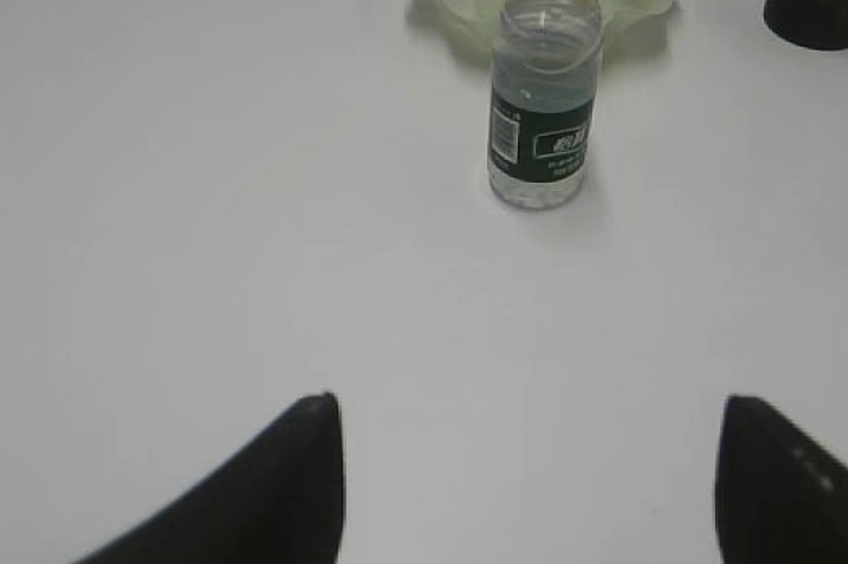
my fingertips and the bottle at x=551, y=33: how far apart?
30.4 centimetres
